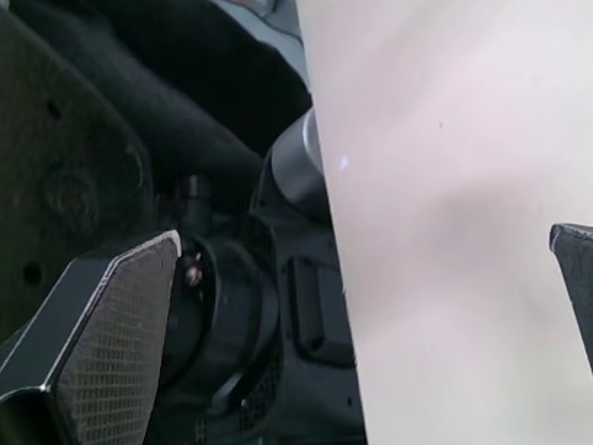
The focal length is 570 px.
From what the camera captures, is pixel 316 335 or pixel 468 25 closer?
pixel 468 25

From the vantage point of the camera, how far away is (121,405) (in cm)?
7.8

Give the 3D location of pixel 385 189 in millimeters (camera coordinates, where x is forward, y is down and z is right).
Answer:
(180, -10, 28)

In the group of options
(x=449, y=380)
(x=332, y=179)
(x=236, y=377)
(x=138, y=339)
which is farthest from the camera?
(x=236, y=377)

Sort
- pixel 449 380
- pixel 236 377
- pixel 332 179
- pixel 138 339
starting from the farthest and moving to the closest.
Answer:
1. pixel 236 377
2. pixel 332 179
3. pixel 449 380
4. pixel 138 339

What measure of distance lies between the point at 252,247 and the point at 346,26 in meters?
0.134

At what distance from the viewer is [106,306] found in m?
0.075

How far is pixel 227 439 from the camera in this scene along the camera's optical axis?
28.3cm

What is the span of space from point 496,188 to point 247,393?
6.97 inches

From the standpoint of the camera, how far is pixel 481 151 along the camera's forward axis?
158 mm

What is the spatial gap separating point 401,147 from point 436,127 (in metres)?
0.013

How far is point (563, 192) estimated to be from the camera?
137 mm

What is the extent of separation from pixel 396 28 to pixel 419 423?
5.19 inches

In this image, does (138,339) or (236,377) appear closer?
(138,339)

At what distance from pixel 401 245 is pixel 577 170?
2.12 inches

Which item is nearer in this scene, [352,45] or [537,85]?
[537,85]

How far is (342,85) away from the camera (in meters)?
0.210

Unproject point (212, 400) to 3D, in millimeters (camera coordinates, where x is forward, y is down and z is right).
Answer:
(279, 87, -41)

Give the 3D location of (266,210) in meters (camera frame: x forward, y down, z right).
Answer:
(0.348, -0.008, -0.019)

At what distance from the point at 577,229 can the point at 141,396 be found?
0.077m

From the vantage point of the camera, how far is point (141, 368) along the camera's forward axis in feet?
0.282

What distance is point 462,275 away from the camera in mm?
151

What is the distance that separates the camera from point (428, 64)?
0.183 m
